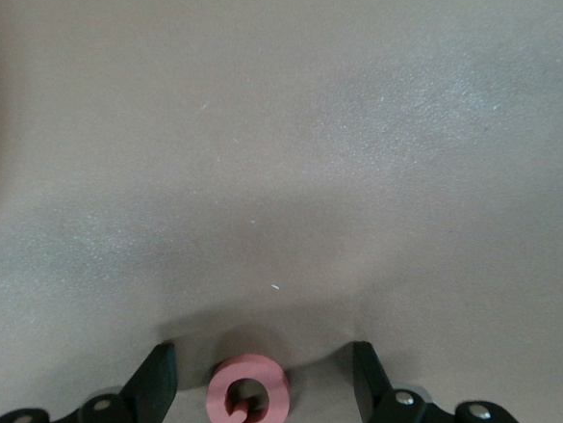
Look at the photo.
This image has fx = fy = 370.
How far does the camera sit from the point at [1, 267]?

15.2 centimetres.

I'm wondering how far the point at [240, 159] is from the point at [177, 241].

4.1 centimetres.

Depth reading at the point at [159, 164]?

14.7 centimetres.

Estimate depth: the point at [213, 223].

14.8 centimetres.

At what distance from the camera does the point at [74, 343] appear?

15.3 centimetres.

Camera-to-point at [240, 159] range?

14.6 centimetres.

Find the depth of the point at [177, 241].

14.9 centimetres.

Work out how far the point at [74, 343] is from the point at [213, 223].

7.7 centimetres.

